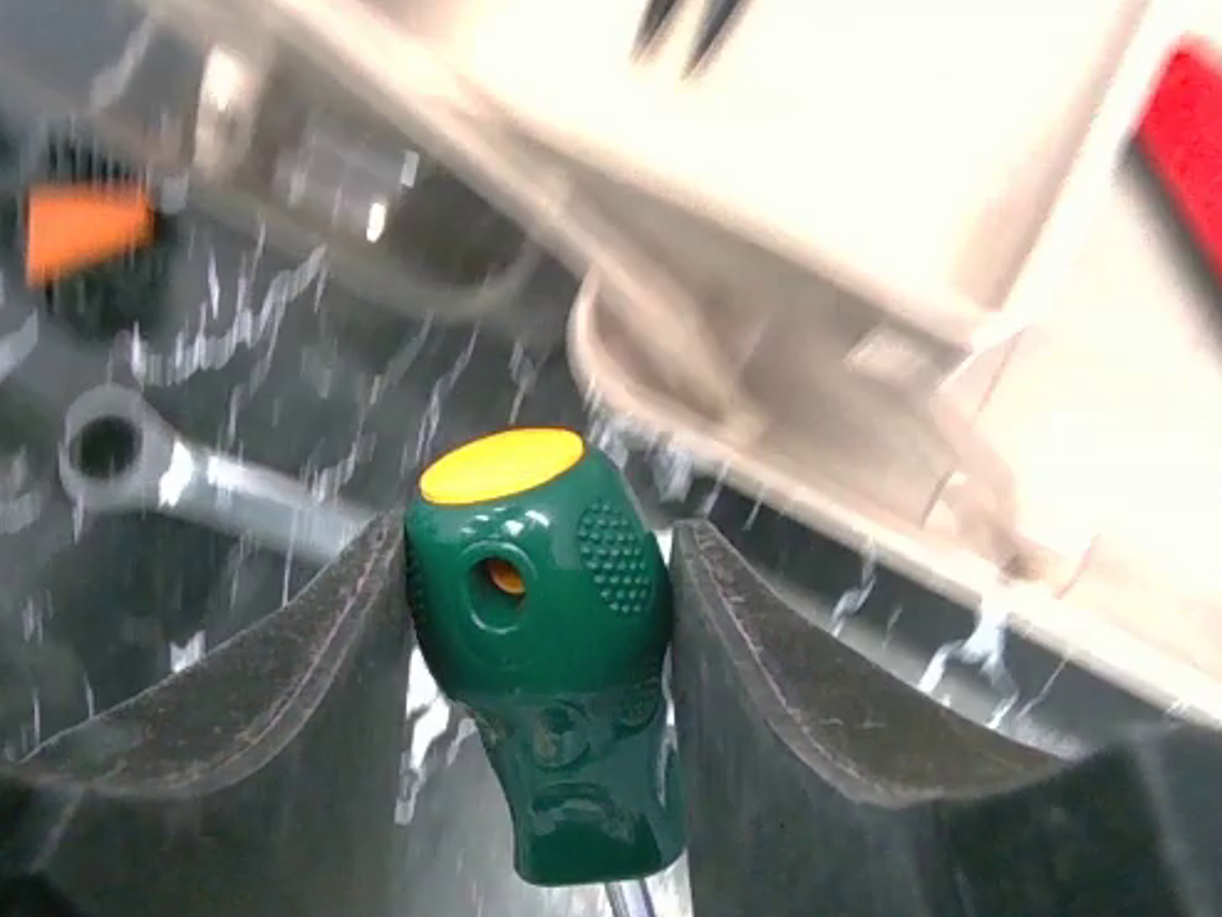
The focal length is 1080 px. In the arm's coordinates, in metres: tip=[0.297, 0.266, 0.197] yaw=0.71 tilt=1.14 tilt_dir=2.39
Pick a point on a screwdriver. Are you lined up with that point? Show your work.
Screwdriver: at (541, 667)
Where the gripper would land, going straight down: (543, 539)
Gap right in the image ≈ 0.003 m
Gap up in the image ≈ -0.017 m
Image right, in the arm's axes = (cos(yaw), sin(yaw)) = (cos(0.71), sin(0.71)) = (0.758, 0.652)
Image up, in the arm's axes = (-sin(yaw), cos(yaw)) = (-0.652, 0.758)
Move = gap right × image right + gap up × image up = 0.003 × (0.758, 0.652) + (-0.017) × (-0.652, 0.758) = (0.013, -0.011) m
Goal = tip + move = (0.297, 0.266) + (0.013, -0.011) = (0.310, 0.255) m
Length of the move = √(0.013² + (-0.011)²) = 0.017 m
Lined up (within 0.02 m)? 0.017 < 0.02, so yes
